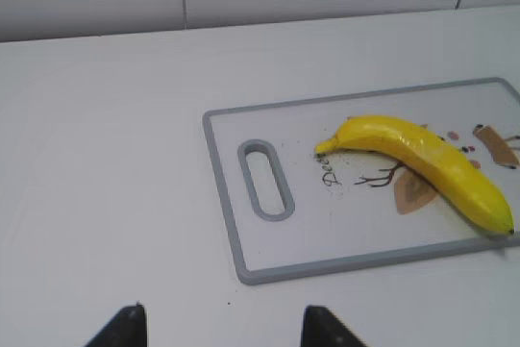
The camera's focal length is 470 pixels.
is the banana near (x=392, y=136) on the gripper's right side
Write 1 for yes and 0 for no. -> 1
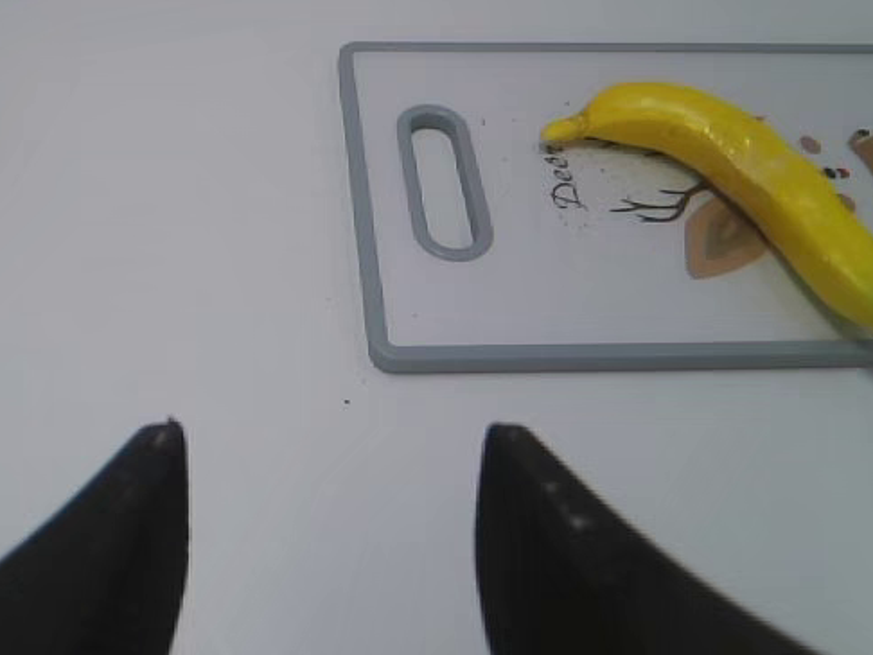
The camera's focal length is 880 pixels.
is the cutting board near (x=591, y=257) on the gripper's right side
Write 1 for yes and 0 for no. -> 1
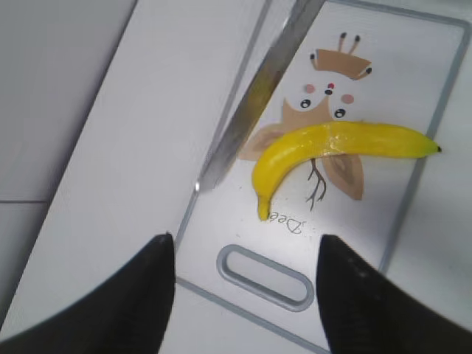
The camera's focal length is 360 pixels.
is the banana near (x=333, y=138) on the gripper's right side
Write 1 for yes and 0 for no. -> 1
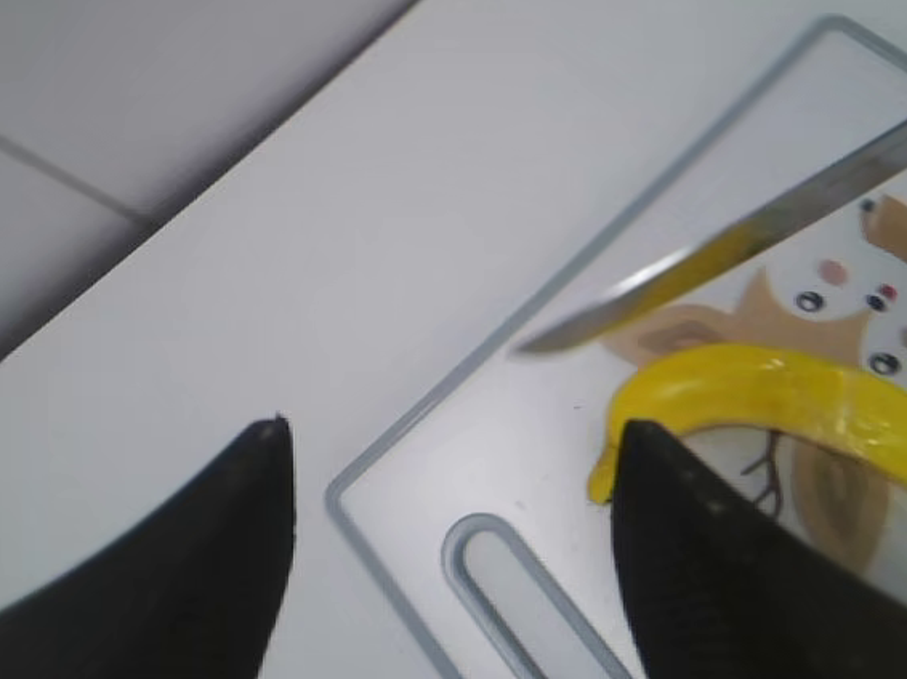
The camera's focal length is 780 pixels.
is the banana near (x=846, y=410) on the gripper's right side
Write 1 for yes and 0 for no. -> 1
